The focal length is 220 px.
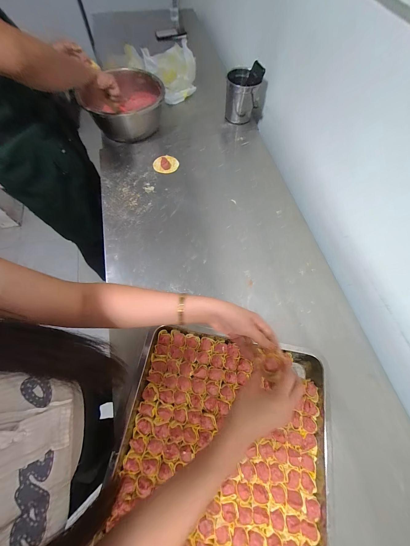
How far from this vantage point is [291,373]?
317mm

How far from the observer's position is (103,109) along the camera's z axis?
0.71 m

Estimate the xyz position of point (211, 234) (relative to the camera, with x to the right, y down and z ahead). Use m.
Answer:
(0.019, -0.114, 0.654)

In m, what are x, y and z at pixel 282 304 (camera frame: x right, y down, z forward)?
(0.200, 0.080, 0.567)

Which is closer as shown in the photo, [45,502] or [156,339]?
[45,502]

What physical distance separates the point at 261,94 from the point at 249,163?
9.25 inches

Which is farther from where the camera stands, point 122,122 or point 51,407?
point 122,122

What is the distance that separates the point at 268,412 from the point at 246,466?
0.680 feet

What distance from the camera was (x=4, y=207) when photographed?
144.7 centimetres

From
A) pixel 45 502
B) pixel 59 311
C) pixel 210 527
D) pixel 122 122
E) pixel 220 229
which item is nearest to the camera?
pixel 45 502

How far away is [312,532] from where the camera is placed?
36.6 cm

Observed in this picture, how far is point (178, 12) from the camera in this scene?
108.2cm

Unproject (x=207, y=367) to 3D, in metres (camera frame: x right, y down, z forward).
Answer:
(0.006, 0.201, 0.469)

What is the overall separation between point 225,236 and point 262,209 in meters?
0.16

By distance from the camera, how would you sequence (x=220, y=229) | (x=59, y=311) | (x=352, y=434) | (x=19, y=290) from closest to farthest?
1. (x=19, y=290)
2. (x=59, y=311)
3. (x=352, y=434)
4. (x=220, y=229)

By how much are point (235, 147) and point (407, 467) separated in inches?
37.72

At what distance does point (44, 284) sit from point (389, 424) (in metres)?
0.69

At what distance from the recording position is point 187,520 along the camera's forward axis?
0.25 metres

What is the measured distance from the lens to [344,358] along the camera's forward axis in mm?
508

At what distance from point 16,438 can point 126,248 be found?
0.49 meters

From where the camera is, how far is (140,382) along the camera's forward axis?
0.46 meters

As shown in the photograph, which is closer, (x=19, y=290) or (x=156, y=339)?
(x=19, y=290)

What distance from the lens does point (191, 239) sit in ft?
2.09
